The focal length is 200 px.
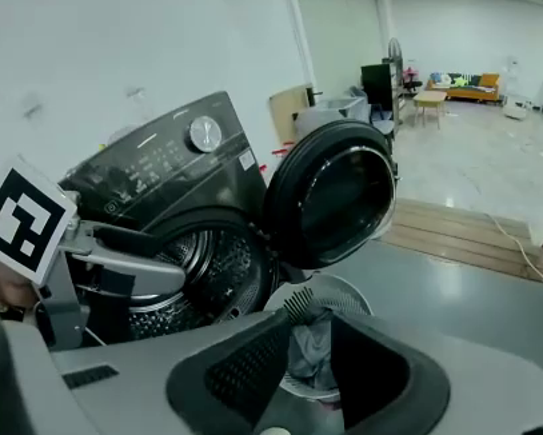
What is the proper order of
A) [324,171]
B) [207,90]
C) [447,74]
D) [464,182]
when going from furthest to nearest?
1. [447,74]
2. [464,182]
3. [207,90]
4. [324,171]

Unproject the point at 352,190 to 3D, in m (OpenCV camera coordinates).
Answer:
(0.230, -0.079, 0.537)

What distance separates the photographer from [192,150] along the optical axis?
0.353m

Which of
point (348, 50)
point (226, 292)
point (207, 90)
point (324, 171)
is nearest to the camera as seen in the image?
point (324, 171)

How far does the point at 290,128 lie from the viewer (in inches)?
65.36

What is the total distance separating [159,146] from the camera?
311 mm

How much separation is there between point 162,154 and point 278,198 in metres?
0.250

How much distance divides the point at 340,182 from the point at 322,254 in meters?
0.205

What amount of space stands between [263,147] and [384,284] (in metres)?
1.275

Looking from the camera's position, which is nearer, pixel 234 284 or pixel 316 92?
pixel 234 284

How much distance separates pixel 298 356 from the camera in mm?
541

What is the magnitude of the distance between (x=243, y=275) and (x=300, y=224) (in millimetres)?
268

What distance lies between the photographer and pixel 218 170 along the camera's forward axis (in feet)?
1.317

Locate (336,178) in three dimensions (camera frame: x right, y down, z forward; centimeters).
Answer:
(16.3, -10.1, 48.2)

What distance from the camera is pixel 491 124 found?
76.18 inches

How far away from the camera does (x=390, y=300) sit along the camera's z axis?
692 millimetres

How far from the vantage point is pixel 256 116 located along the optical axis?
1415 mm

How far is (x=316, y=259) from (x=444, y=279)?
0.627m

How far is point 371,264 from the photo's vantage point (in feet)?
2.807

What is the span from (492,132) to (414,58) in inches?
122.63

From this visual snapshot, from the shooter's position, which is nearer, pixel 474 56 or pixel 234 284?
pixel 234 284

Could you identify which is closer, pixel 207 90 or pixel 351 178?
pixel 351 178

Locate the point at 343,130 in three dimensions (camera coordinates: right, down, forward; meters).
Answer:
(0.165, -0.210, 0.431)
